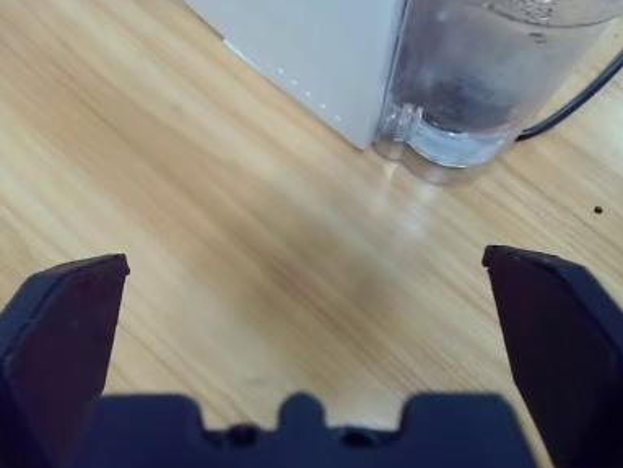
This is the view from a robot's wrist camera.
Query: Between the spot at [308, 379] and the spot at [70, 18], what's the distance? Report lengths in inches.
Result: 11.6 inches
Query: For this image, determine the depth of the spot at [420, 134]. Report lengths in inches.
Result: 10.5 inches
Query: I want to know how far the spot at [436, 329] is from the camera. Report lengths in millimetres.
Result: 283 millimetres
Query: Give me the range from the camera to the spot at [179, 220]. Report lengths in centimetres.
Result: 30.4 centimetres
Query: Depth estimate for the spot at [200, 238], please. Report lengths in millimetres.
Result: 300 millimetres
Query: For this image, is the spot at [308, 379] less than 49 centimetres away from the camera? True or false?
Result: true
